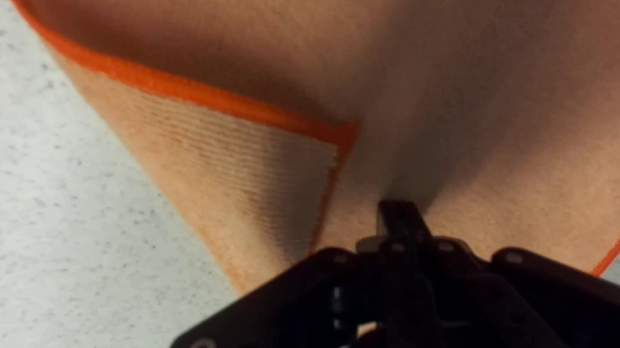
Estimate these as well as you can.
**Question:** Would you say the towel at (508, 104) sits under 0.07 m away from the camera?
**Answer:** No.

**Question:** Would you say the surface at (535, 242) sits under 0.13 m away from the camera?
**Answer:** No.

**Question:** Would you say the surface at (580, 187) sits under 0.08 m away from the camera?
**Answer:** No.

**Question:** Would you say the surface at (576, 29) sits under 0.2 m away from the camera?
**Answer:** Yes.

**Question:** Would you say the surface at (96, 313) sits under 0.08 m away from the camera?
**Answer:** No.

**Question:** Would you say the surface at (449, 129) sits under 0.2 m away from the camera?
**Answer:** Yes.

